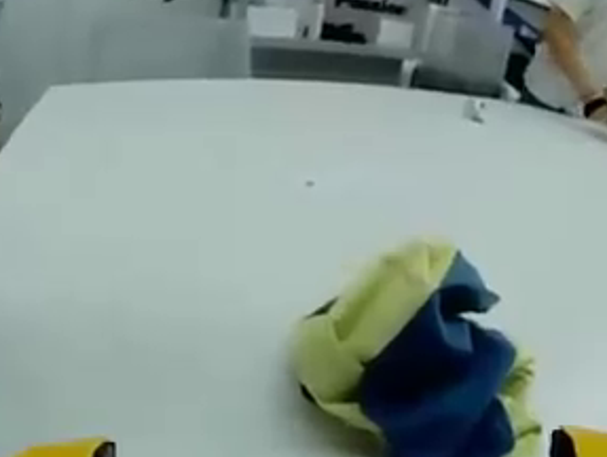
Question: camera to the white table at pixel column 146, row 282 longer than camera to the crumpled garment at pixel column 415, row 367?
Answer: yes

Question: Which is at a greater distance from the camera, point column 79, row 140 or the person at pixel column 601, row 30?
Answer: the person at pixel column 601, row 30

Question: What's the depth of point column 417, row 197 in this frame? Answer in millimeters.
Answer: 625 millimeters

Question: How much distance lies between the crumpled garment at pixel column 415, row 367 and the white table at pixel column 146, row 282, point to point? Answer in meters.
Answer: 0.263 meters

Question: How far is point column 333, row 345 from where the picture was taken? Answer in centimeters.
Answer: 27.8 centimeters

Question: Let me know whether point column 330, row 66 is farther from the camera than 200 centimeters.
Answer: yes

